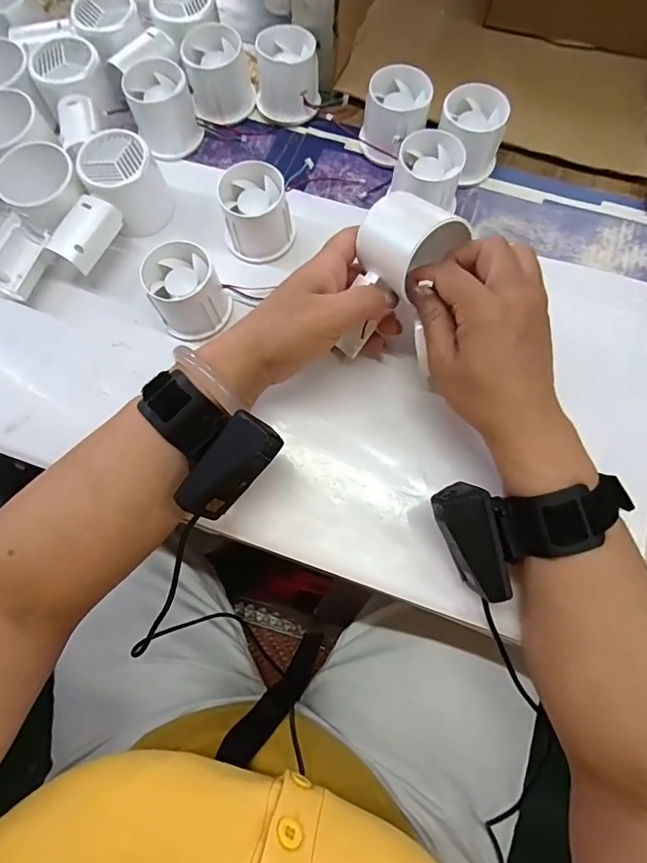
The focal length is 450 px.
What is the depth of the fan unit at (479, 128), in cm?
38.2
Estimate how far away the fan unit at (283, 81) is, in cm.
40.0
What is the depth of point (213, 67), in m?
0.377
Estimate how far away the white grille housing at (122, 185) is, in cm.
36.8
